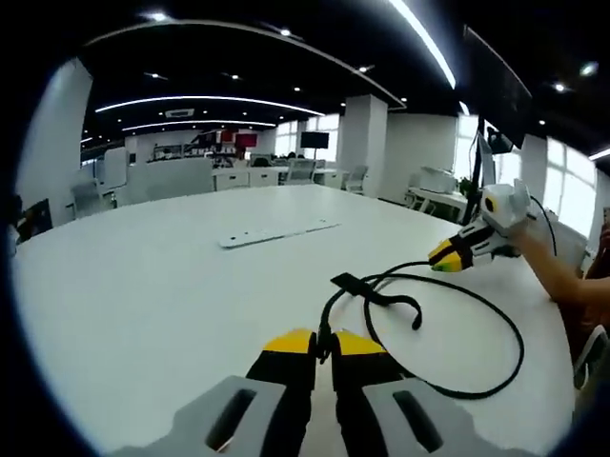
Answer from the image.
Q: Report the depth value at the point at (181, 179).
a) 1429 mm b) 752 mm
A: b) 752 mm
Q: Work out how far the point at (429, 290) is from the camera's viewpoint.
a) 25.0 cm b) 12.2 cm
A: a) 25.0 cm
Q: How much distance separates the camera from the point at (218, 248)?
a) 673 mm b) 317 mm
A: b) 317 mm
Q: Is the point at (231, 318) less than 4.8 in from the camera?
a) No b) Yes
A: a) No
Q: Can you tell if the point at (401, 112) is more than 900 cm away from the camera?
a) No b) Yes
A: a) No
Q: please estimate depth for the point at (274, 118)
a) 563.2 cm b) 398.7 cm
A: a) 563.2 cm
